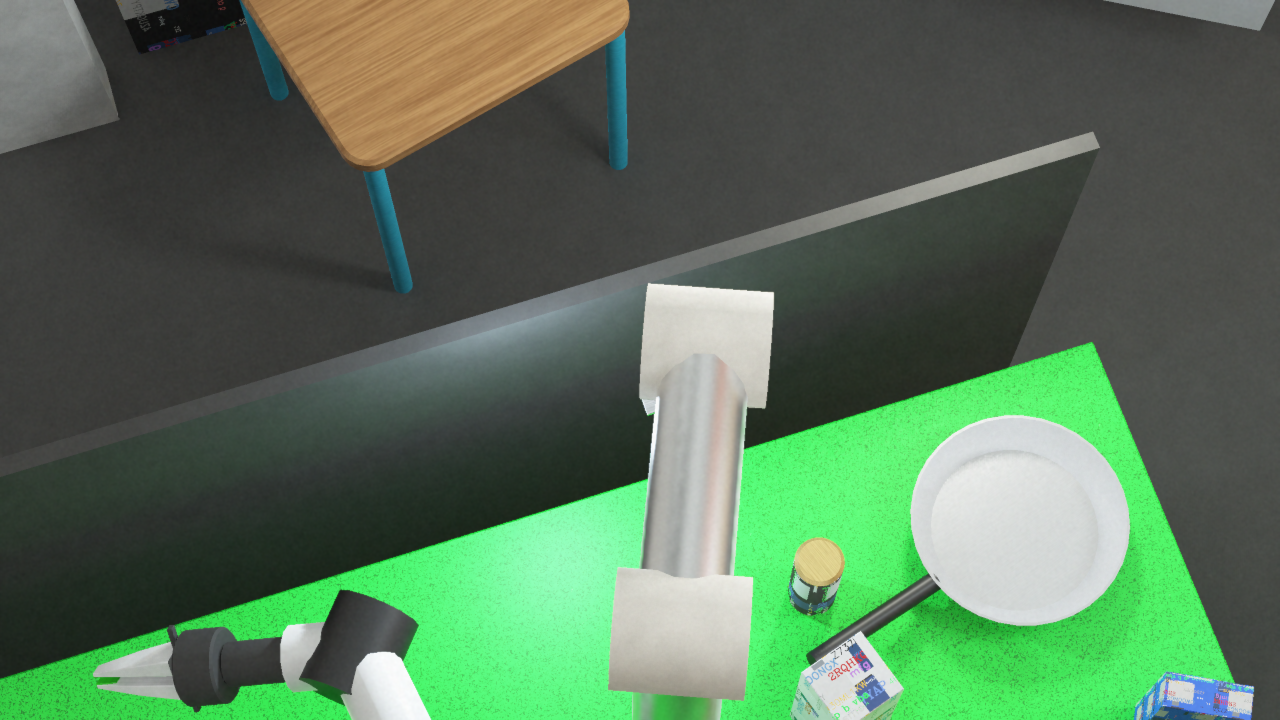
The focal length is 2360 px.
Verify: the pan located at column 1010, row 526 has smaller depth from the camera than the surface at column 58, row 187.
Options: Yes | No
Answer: Yes
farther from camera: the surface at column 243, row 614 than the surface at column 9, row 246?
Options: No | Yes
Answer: No
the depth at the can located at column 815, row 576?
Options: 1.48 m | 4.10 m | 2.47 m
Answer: 2.47 m
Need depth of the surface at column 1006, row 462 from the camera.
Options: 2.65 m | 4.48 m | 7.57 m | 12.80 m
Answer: 2.65 m
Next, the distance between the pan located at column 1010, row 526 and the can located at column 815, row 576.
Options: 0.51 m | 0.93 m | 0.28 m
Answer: 0.28 m
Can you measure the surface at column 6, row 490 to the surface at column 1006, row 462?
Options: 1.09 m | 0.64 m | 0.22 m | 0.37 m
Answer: 1.09 m
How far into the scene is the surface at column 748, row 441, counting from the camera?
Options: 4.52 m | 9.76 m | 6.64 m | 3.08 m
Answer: 3.08 m
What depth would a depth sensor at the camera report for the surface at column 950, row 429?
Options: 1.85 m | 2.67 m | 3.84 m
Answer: 2.67 m
